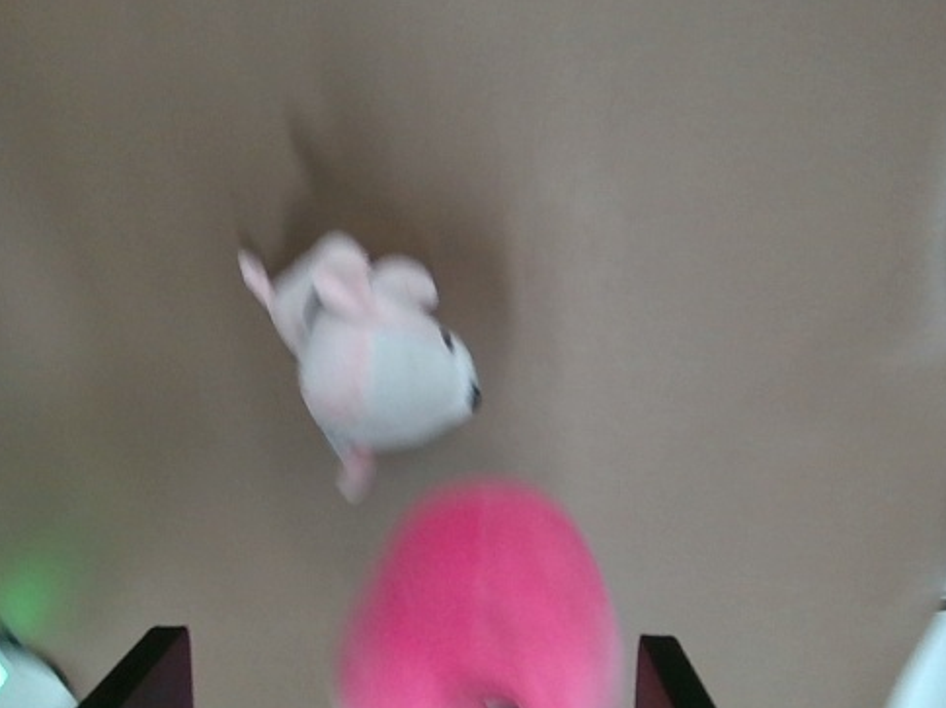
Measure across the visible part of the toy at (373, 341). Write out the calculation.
True size ≈ 9.8 cm
Endpoints: (299, 375), (430, 315)
Size in the image = √((430 - 299)² + (375 - 315)²) = 144 px
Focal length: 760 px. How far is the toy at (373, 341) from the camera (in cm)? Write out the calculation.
Depth = focal length · true size / size in the image = 760 · 9.8 / 144 = 51.7 cm
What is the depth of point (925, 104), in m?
0.492
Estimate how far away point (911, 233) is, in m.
0.548
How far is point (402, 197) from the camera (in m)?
0.521
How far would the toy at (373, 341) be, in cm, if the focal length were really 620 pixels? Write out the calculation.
Depth = focal length · true size / size in the image = 620 · 9.8 / 144 = 42.2 cm
